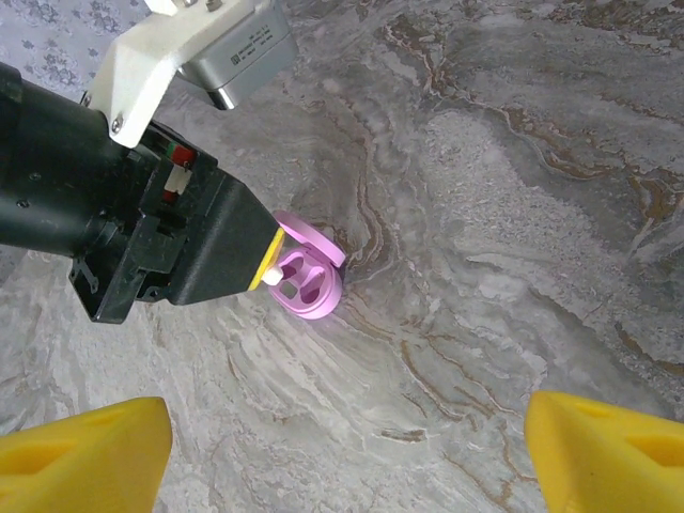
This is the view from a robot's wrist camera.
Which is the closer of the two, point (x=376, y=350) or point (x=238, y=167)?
point (x=376, y=350)
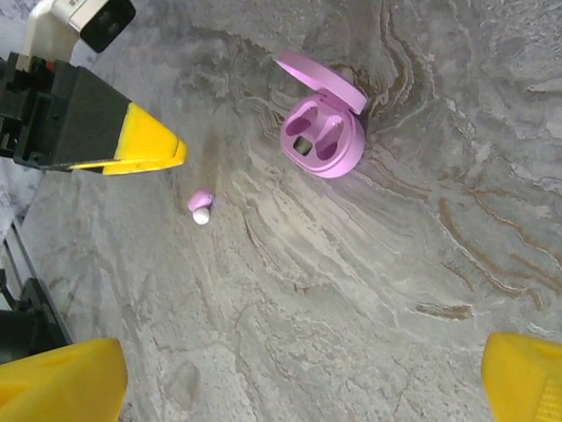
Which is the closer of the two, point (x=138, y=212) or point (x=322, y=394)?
point (x=322, y=394)
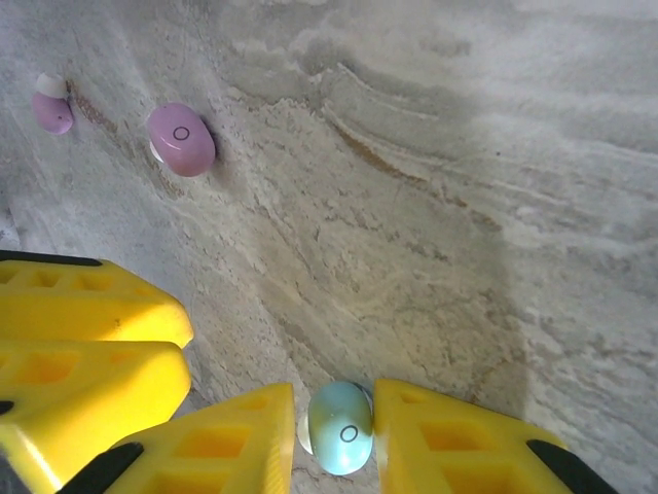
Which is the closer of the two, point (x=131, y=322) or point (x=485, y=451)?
point (x=485, y=451)
